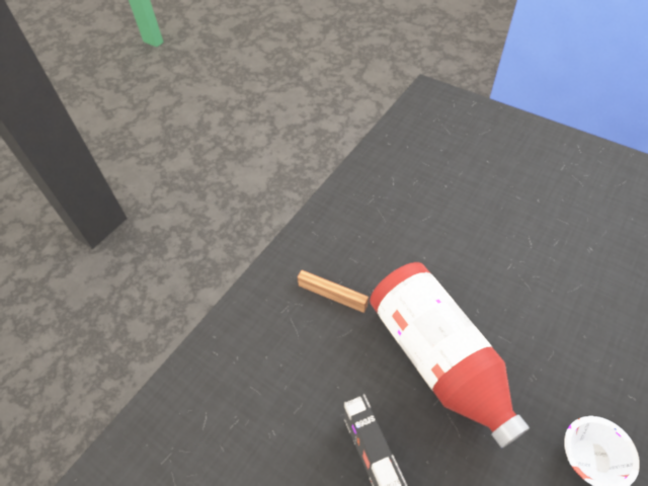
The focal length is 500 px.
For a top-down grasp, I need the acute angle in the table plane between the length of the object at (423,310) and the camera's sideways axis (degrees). 60
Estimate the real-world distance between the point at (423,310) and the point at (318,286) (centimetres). 13.0
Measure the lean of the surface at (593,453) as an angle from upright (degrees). 90
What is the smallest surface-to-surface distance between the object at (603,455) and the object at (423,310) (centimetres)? 3.5
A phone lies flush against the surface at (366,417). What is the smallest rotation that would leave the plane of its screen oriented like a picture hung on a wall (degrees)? 90
